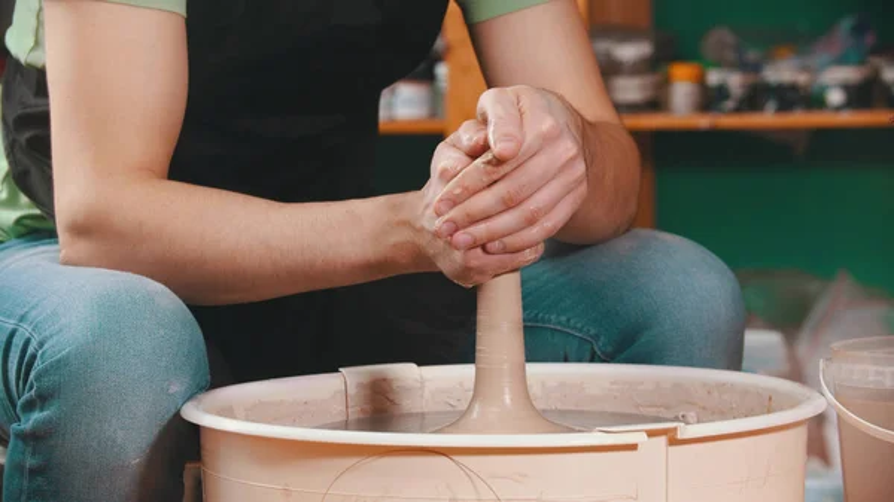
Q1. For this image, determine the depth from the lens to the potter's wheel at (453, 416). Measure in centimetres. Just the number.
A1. 129

